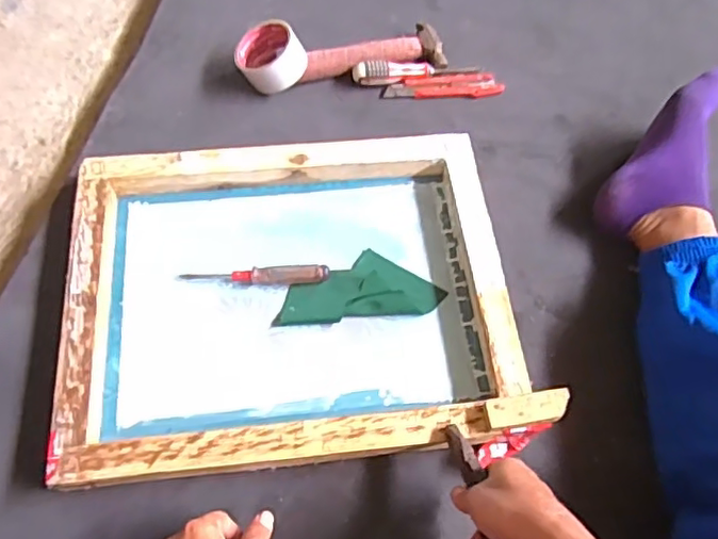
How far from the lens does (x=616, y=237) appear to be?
2.443ft

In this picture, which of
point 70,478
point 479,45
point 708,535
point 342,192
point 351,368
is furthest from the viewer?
point 479,45

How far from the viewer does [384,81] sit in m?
0.84

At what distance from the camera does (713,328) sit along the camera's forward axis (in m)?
0.60

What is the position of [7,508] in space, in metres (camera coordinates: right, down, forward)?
(-0.333, 0.227, 0.602)

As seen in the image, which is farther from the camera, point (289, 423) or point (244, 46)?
point (244, 46)

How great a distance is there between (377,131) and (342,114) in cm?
5.4

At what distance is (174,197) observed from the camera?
766mm

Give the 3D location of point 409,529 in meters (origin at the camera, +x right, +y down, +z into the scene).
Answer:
(0.050, 0.257, 0.627)

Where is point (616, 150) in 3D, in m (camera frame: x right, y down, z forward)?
(0.323, -0.149, 0.795)

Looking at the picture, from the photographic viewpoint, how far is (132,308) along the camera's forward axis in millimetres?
702

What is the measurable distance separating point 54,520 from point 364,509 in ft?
0.98

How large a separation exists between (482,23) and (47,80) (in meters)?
0.61

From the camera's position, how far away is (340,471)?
0.65 metres

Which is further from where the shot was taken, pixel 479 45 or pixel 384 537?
pixel 479 45

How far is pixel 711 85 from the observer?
2.451 feet

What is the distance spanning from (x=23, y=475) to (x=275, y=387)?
255 millimetres

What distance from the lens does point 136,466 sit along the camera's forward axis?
60.2cm

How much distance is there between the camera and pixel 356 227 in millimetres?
757

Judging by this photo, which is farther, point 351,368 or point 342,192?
point 342,192

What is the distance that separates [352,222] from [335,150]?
90 millimetres

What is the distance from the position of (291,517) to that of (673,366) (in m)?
0.40

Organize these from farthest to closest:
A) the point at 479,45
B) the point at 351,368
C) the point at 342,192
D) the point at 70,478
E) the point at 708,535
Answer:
the point at 479,45 > the point at 342,192 > the point at 351,368 > the point at 70,478 > the point at 708,535
